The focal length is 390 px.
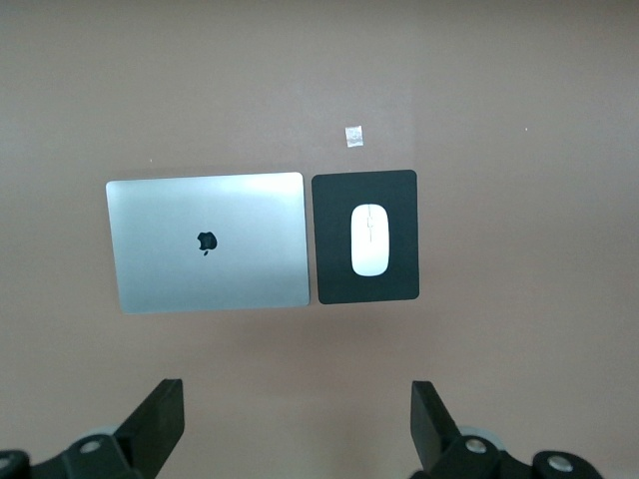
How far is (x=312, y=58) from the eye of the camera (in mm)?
573

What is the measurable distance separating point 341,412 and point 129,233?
17.89 inches

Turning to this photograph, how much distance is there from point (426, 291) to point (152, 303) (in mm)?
442

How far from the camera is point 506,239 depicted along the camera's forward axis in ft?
2.012

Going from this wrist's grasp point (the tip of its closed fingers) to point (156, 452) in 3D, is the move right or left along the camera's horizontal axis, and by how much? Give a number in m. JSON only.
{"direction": "left", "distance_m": 0.046}

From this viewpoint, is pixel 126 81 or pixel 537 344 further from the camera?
pixel 537 344

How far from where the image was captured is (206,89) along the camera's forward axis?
1.896ft

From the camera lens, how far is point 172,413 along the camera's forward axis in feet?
0.467

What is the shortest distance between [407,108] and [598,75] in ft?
0.955

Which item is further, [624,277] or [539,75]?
[624,277]

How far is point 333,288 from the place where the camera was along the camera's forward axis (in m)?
0.621

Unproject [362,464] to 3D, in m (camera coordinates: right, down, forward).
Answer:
(0.070, 0.384, 0.667)

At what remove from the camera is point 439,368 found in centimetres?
64.4

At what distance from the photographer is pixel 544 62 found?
22.64 inches

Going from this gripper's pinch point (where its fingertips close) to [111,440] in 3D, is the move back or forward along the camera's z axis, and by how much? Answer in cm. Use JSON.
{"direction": "back", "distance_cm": 5.2}

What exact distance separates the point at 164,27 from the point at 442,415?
2.101ft

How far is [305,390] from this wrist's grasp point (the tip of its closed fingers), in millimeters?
517

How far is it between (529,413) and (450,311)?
0.232 meters

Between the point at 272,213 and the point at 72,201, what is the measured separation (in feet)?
1.030

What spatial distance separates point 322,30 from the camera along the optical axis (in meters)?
0.567

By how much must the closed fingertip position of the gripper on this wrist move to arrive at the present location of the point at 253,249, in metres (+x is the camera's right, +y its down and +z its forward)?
(-0.098, -0.053, 0.440)

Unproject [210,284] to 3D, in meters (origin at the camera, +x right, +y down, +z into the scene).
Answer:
(-0.178, 0.065, 0.612)

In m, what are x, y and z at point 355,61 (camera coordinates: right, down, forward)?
(0.050, -0.272, 0.573)

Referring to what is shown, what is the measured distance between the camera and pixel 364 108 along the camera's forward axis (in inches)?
22.96

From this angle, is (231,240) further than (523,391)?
No
